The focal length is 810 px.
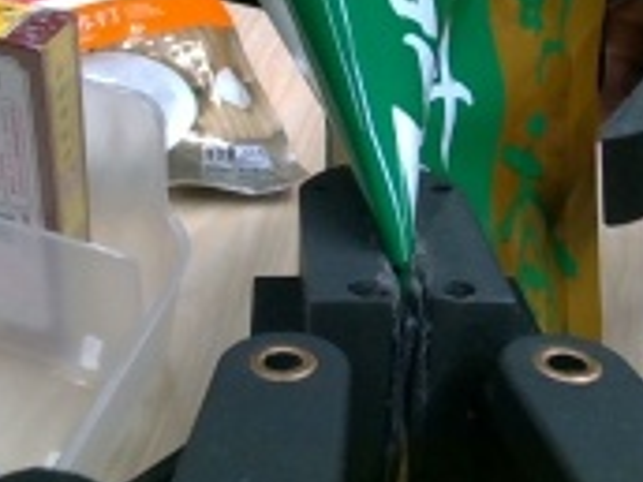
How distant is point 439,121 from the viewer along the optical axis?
0.120m

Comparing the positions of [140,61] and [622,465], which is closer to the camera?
[622,465]

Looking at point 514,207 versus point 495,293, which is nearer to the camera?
point 495,293

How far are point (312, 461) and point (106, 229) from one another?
0.234m

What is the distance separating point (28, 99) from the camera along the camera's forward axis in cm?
21.4

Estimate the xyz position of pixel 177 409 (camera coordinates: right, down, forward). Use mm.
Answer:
(-49, 56, 278)

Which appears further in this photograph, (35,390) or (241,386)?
(35,390)

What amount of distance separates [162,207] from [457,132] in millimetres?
161

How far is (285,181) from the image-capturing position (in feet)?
1.239

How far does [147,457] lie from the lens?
0.860 feet

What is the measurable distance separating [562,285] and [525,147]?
0.042 m

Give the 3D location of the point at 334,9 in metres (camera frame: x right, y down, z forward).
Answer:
(0.001, -0.025, 0.085)

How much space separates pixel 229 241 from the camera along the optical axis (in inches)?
13.75

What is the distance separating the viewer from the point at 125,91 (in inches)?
10.06

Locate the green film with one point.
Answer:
(390, 16)

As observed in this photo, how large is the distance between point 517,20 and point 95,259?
148mm

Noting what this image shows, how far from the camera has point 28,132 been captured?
221mm

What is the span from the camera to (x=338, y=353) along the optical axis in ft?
0.237
